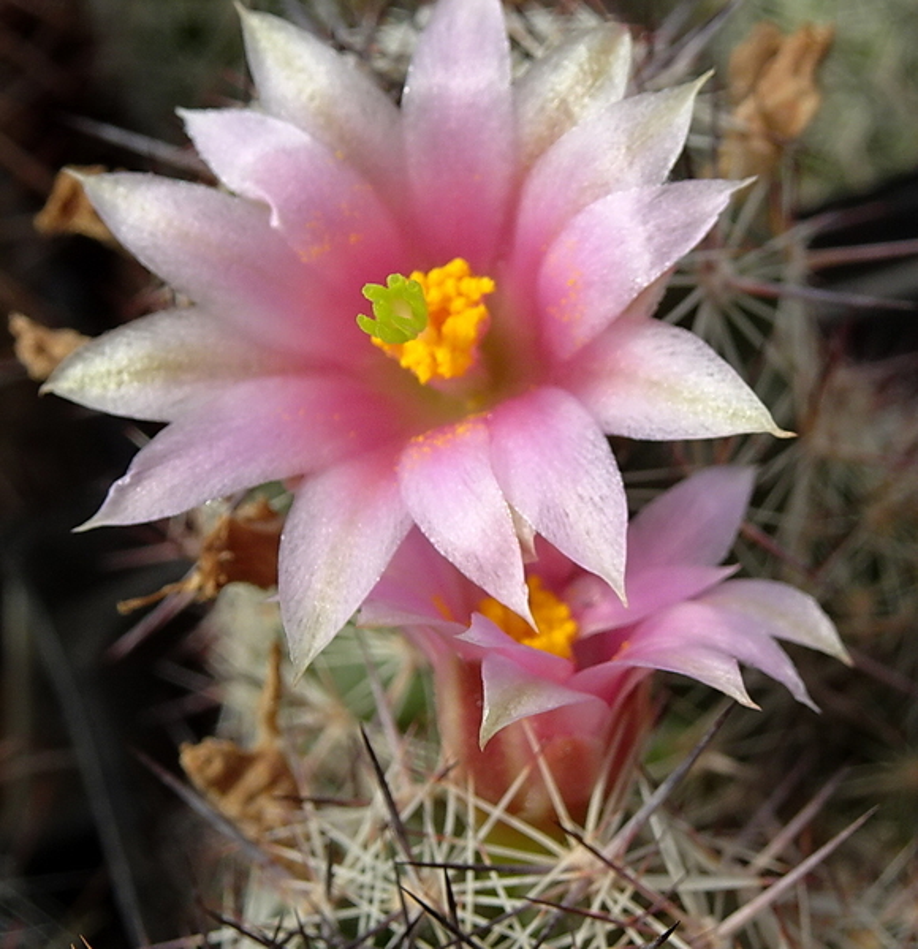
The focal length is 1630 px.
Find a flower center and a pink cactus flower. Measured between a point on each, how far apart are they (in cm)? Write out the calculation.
Flower center: pixel (431, 320), depth: about 6.6 cm
Pink cactus flower: pixel (592, 642), depth: about 6.6 cm
Gap in the image plane: about 1.5 cm
Depth gap = 6.6 - 6.6 = 0.0 cm
Total distance = sqrt(gap in the image plane^2 + depth gap^2) = sqrt(1.5^2 + 0.0^2) = 1.5 cm
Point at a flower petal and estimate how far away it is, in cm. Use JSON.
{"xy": [246, 445], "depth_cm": 6.0}
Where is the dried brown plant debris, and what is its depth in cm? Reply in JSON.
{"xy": [249, 771], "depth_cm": 7.2}
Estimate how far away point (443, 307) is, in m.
0.066
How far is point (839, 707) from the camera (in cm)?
8.2
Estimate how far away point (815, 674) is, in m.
0.082
